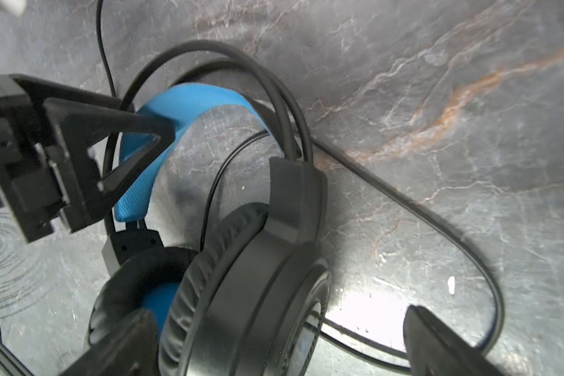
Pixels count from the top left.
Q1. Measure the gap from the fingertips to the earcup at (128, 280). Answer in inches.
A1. I estimate 4.7 in.

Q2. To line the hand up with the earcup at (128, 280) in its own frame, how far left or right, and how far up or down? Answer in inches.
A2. Move the gripper 3.7 in left and 1.8 in down.

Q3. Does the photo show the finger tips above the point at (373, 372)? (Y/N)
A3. Y.

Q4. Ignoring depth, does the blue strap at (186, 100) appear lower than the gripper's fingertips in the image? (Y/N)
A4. N.

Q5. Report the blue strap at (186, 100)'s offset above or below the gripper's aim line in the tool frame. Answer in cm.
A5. It's 4.6 cm up in the gripper's frame.

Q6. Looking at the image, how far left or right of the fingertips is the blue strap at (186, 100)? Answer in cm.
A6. 6.1 cm left, roughly.

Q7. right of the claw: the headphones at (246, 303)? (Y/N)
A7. N

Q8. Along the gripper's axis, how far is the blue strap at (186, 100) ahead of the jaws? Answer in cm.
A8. About 11.9 cm.

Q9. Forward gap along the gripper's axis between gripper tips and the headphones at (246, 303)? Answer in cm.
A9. That'd be 0.9 cm.

